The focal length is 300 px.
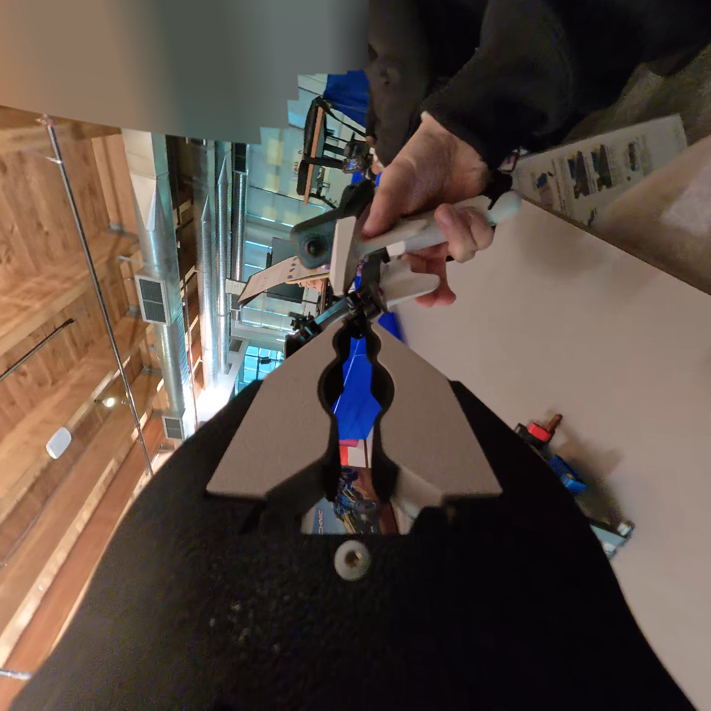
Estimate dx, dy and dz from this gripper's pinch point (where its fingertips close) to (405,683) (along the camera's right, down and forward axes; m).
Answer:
(0.006, 0.057, -0.114)

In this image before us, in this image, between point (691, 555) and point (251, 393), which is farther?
point (691, 555)

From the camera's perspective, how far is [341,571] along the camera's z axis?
0.05 metres

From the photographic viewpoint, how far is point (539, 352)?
0.884 feet

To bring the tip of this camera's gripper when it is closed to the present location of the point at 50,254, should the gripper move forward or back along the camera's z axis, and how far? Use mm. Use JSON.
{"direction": "forward", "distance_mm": 2831}

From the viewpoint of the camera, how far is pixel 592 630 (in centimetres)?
4.4

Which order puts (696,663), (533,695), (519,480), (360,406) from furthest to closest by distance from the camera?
1. (360,406)
2. (696,663)
3. (519,480)
4. (533,695)

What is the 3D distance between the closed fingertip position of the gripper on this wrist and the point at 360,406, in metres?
0.52

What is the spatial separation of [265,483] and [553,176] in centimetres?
70.9

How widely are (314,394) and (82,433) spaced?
543.1 cm

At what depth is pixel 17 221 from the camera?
259.9 centimetres

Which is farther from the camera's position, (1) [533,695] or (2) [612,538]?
(2) [612,538]

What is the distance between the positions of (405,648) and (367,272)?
0.726 feet

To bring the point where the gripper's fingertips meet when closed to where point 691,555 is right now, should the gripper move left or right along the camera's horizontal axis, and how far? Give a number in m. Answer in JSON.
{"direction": "right", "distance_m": 0.171}

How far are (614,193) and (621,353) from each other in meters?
0.58

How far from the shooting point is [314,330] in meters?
0.15

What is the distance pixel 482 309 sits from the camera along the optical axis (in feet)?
1.20

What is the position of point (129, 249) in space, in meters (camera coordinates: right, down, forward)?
(-2.766, -1.298, 3.650)

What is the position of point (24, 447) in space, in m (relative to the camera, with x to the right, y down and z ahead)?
(-3.159, 0.876, 2.851)

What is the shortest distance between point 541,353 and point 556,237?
108mm

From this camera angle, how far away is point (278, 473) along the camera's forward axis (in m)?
0.07

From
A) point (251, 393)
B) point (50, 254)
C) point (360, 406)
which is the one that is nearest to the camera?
point (251, 393)

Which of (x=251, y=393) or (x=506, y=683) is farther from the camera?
(x=251, y=393)

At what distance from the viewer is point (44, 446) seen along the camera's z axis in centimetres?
291.2

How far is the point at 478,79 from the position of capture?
205mm

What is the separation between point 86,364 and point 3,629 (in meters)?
2.63

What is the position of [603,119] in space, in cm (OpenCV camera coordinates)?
(84.7, -80.7, 102.1)
